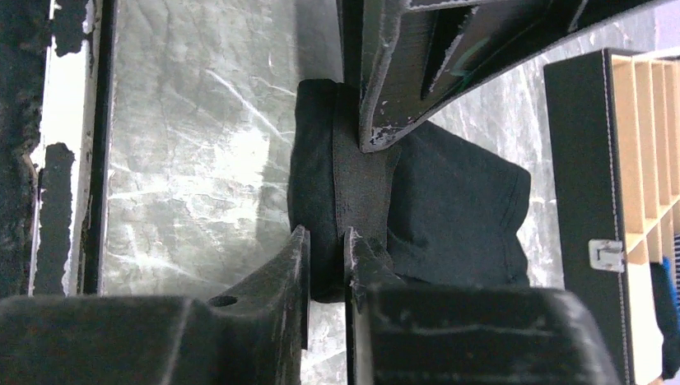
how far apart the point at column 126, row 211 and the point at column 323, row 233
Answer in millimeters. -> My estimate is 74 mm.
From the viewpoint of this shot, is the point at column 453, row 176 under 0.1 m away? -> No
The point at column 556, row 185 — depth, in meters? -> 0.319 m.
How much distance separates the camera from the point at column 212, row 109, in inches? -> Looks like 5.4 in.
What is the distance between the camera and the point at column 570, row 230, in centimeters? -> Roughly 31.7 cm.
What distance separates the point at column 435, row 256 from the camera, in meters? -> Depth: 0.204 m.
